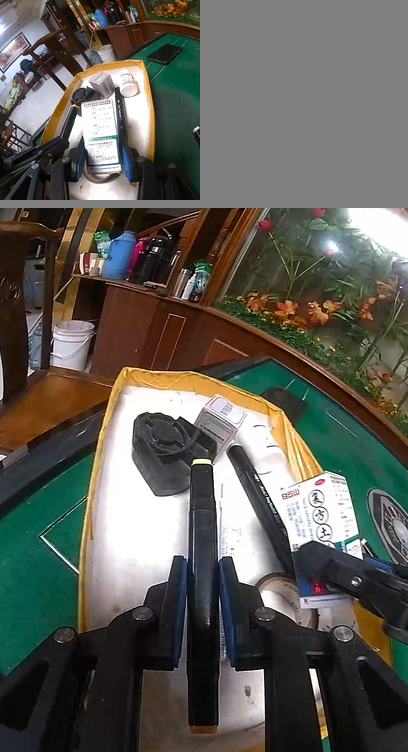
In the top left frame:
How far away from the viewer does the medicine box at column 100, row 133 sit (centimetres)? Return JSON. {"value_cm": 9.9}
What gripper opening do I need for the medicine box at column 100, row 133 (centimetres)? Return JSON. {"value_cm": 3.4}
